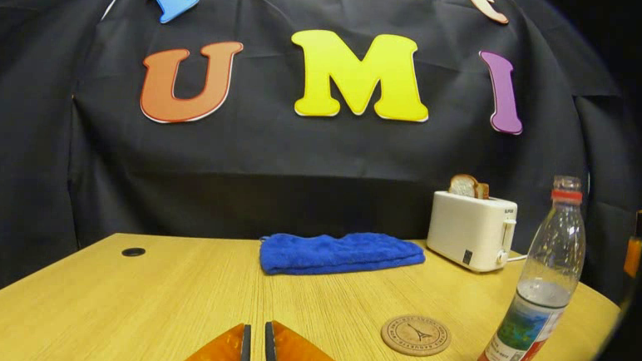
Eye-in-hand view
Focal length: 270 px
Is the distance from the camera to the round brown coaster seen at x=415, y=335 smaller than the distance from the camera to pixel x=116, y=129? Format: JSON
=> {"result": true}
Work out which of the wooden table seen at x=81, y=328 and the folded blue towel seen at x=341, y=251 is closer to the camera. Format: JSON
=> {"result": "wooden table"}
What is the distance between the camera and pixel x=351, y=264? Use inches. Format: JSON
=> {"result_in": 18.2}
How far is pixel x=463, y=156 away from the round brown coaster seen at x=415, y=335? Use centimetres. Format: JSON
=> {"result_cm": 55.0}
